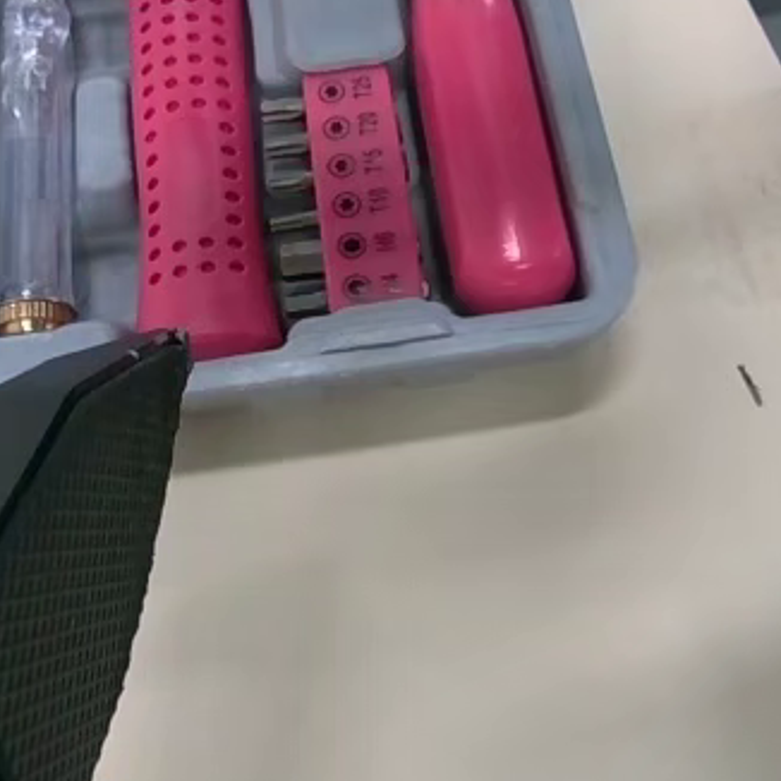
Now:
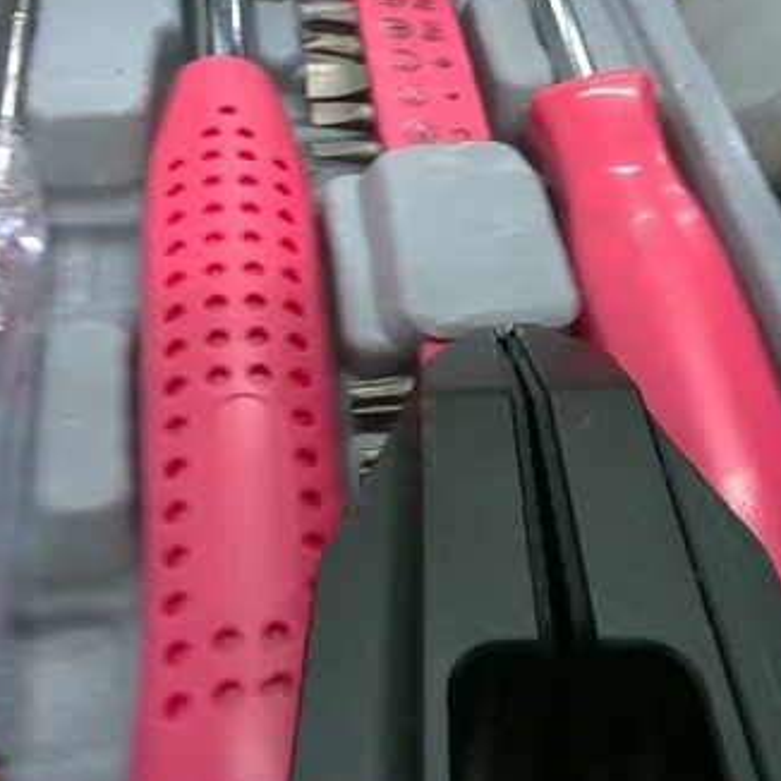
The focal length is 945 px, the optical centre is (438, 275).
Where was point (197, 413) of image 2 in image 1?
[161, 129]
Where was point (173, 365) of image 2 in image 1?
[148, 101]
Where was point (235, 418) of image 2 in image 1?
[182, 132]
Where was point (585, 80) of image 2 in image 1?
out of view
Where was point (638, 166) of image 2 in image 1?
out of view
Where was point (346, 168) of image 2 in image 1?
out of view
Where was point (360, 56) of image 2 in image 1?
out of view
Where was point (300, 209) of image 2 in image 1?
out of view
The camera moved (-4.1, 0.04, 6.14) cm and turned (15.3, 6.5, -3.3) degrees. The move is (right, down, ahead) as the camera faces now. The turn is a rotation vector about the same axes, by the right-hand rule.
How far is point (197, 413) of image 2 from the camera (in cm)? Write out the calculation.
Same point in image 1: (161, 129)
Lens distortion: small
With the camera's turn undone = (161, 129) rotated by (-15.3, -6.5, 3.3) degrees = (44, 363)
Disparity in x = 44 - 197 = -153 px
Pixels from centre = 44 - 438 = -394 px
Depth = (focal length × move right - pixels from centre × move ahead) / disparity = (945 × (-4.1) - (-394) × 6.14) / (-153) = (-3874.5 - (-2419.16)) / (-153) = -1455.34 / (-153) = 9.5 cm
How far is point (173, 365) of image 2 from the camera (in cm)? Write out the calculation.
Same point in image 1: (148, 101)
Lens distortion: small
With the camera's turn undone = (148, 101) rotated by (-15.3, -6.5, 3.3) degrees = (35, 334)
Disparity in x = 35 - 173 = -138 px
Pixels from centre = 35 - 438 = -403 px
Depth = (focal length × move right - pixels from centre × move ahead) / disparity = (945 × (-4.1) - (-403) × 6.14) / (-138) = (-3874.5 - (-2474.42)) / (-138) = -1400.08 / (-138) = 10.1 cm
